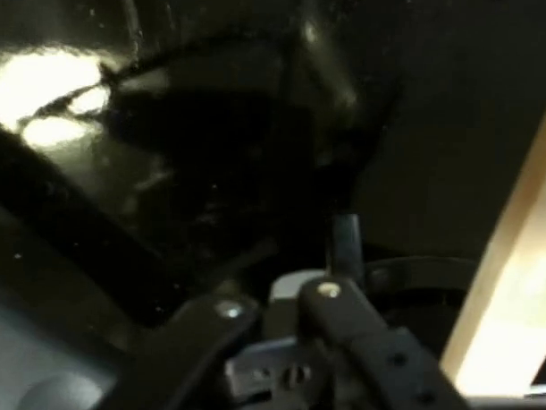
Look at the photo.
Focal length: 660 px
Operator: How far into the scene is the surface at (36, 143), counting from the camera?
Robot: 24.2 centimetres
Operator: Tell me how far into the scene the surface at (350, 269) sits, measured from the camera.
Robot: 14.1 centimetres
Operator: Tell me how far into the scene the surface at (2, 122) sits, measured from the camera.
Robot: 23.9 centimetres
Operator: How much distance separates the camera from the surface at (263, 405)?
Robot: 11.9 centimetres
